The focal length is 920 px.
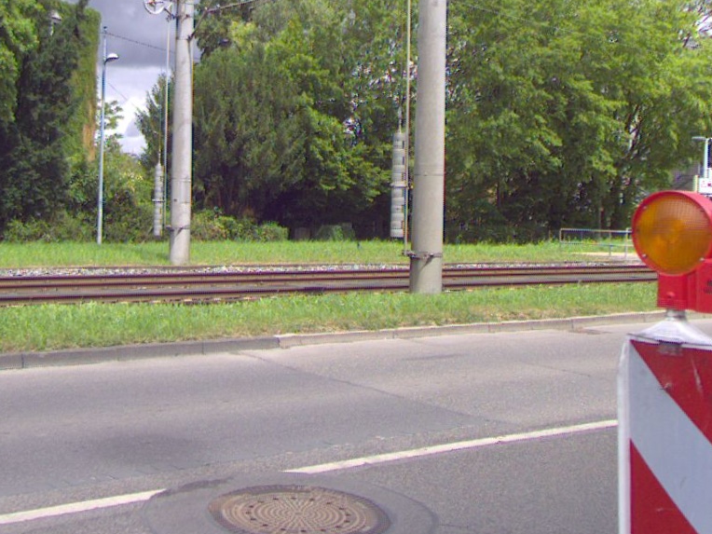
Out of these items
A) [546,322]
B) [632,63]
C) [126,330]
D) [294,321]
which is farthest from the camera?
[632,63]

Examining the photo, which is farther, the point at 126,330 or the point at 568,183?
the point at 568,183

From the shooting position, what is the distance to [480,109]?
44.7 meters

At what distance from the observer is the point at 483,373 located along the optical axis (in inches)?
345

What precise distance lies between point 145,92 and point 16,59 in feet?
38.8

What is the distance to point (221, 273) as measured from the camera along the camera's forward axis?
19227 mm

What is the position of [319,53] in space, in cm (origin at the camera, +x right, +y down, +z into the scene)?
(-169, -932, 4155)

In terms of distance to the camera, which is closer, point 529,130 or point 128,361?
point 128,361

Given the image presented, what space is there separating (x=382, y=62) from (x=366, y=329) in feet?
97.6

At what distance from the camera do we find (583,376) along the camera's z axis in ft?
29.4

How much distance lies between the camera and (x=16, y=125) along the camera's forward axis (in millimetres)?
30199

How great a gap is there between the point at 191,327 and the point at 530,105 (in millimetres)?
34075

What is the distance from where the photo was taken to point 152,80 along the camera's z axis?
39538mm

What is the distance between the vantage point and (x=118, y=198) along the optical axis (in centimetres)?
3389

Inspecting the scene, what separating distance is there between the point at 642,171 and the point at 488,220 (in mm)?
11226

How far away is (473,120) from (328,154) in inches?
265

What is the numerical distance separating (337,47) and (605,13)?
12524mm

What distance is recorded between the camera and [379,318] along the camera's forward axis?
37.8ft

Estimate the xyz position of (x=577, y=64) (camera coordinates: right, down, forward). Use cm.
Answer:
(1037, -934, 4594)

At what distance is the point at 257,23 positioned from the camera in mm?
43603

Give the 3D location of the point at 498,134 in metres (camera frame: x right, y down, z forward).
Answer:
(6.81, -6.30, 46.77)

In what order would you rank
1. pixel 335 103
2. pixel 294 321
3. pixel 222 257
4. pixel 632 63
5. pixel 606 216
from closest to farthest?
pixel 294 321, pixel 222 257, pixel 335 103, pixel 632 63, pixel 606 216

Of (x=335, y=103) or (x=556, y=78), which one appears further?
(x=556, y=78)
